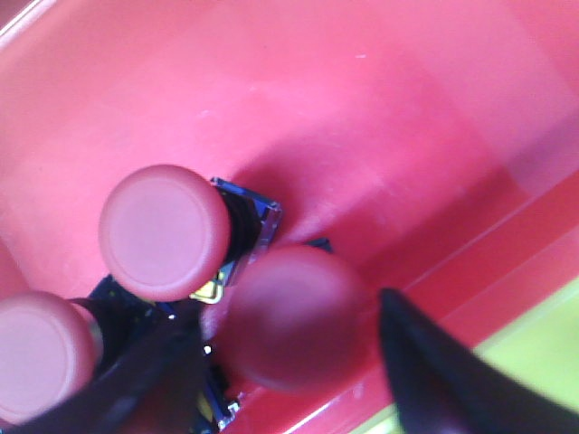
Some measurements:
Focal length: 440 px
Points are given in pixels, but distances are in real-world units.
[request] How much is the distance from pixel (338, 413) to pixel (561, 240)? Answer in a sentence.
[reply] The straight-line distance between pixel (338, 413) and pixel (561, 240) is 3.8 inches.
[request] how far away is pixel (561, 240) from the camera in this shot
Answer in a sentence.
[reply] Measured from the camera, pixel (561, 240) is 5.8 inches away.
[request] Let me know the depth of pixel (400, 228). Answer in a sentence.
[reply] The picture puts pixel (400, 228) at a depth of 7.3 inches.
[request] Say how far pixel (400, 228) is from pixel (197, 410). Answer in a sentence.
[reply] The direct distance between pixel (400, 228) and pixel (197, 410) works out to 4.4 inches.
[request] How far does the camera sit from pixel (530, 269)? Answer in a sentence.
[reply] In camera coordinates, pixel (530, 269) has a depth of 5.9 inches.
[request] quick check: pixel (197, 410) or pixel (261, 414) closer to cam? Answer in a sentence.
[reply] For pixel (197, 410) versus pixel (261, 414), closer to the camera is pixel (197, 410).
